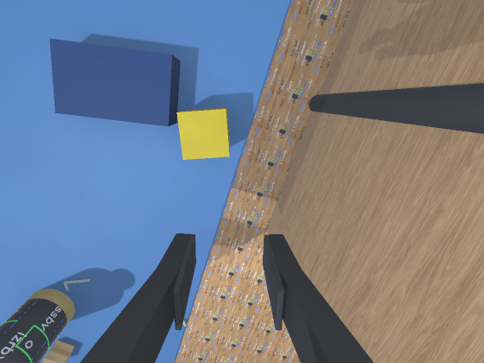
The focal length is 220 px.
TCP lateral offset to the block at x=115, y=83:
left by 4 in
the block at x=204, y=133 left/right of gripper:
left
TCP-closest the cube at x=56, y=358 or the hex key at x=74, y=281:
the hex key
finger-to-surface at x=97, y=114 gap:
7 in
TCP to the block at x=115, y=83 along tool axis:
4 in
measured fingertip distance to the surface at x=98, y=165:
8 in
the block at x=204, y=133 approach depth from the fingertips:
4 in
